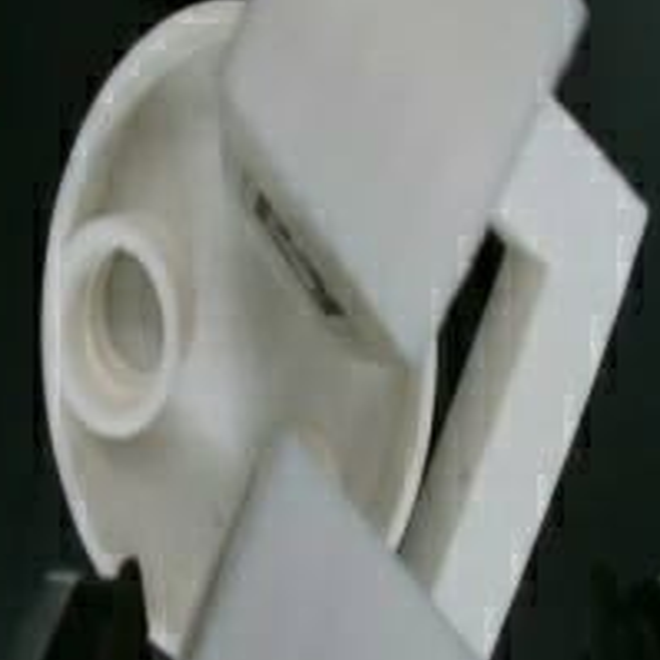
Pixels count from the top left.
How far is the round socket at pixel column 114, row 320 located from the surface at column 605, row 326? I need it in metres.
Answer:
0.141
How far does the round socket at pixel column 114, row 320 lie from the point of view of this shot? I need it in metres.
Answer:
0.161
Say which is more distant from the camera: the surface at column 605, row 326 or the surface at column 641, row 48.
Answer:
surface at column 641, row 48
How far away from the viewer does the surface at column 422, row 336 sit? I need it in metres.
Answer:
0.074
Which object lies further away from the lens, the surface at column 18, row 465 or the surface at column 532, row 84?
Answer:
surface at column 18, row 465
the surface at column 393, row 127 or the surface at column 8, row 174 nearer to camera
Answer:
surface at column 393, row 127
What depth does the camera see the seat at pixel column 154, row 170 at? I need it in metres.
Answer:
0.155
